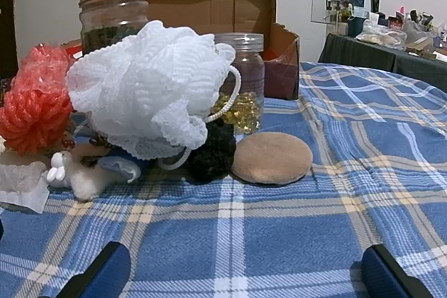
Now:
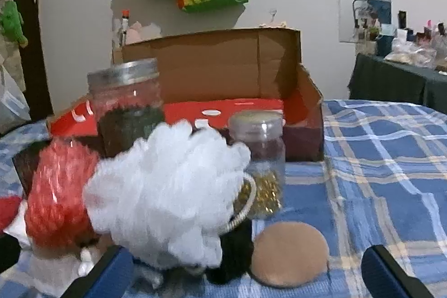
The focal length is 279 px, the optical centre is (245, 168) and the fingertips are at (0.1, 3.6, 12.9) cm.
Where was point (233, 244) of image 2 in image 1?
[216, 137]
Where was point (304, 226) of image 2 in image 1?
[286, 135]
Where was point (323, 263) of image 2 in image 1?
[308, 166]
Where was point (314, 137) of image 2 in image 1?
[290, 75]
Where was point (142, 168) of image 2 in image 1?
[130, 52]
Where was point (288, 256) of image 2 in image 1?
[272, 156]
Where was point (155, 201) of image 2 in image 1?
[145, 66]
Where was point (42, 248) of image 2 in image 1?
[12, 152]
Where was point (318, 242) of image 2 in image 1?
[301, 147]
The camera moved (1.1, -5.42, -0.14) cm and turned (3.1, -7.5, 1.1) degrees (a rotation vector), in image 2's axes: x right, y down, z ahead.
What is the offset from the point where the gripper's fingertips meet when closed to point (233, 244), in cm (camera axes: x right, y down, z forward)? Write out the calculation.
Same point in image 1: (216, 137)
Lens distortion: small
With the camera's turn undone = (216, 137) rotated by (-3.1, 7.5, -1.1) degrees = (252, 153)
Parallax in y = 153 - 244 = -91 px
Pixels from centre = 153 - 168 = -15 px
Depth = (focal length * move down - pixels from centre * move ahead) / parallax = (279 * (-5.42) - (-15) * (-0.14)) / (-91) = (-1512.18 - 2.1) / (-91) = -1514.28 / (-91) = 16.6 cm
Right of the camera ≈ -0.7 cm
Down from the camera ≈ 4.7 cm
Offset = (right, down, depth) - fingertips = (-0.7, 4.7, 16.6) - (0.1, 3.6, 12.9) = (-0.8, 1.1, 3.7) cm
Between the fingers? no
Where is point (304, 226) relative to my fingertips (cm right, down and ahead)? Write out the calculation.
Same point in image 1: (286, 135)
Lens distortion: small
With the camera's turn undone = (286, 135) rotated by (-3.1, 7.5, -1.1) degrees = (323, 148)
Parallax in y = 148 - 226 = -78 px
Pixels from centre = 148 - 168 = -20 px
Depth = (focal length * move down - pixels from centre * move ahead) / parallax = (279 * (-5.42) - (-20) * (-0.14)) / (-78) = (-1512.18 - 2.8) / (-78) = -1514.98 / (-78) = 19.4 cm
Right of the camera ≈ 4.2 cm
Down from the camera ≈ 4.2 cm
Offset = (right, down, depth) - fingertips = (4.2, 4.2, 19.4) - (0.1, 3.6, 12.9) = (4.1, 0.6, 6.5) cm
Between the fingers? no
